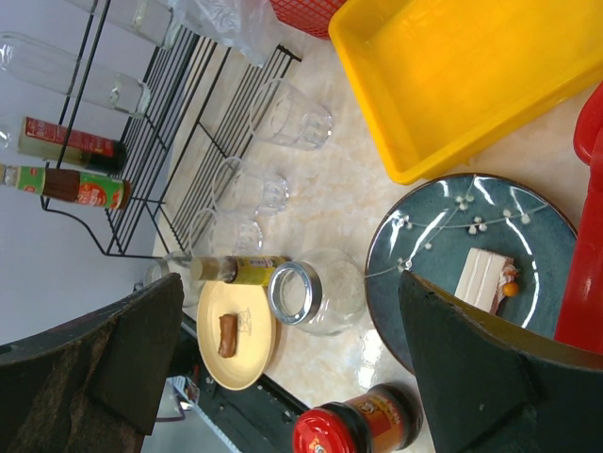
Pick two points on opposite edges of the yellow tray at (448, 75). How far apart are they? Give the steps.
Real size ≈ 20.7 cm
Opposite edges: (355, 92), (577, 92)
Size in pixels = 577 − 355 = 222 px
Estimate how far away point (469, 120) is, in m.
0.388
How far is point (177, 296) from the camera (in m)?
0.140
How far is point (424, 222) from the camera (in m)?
0.398
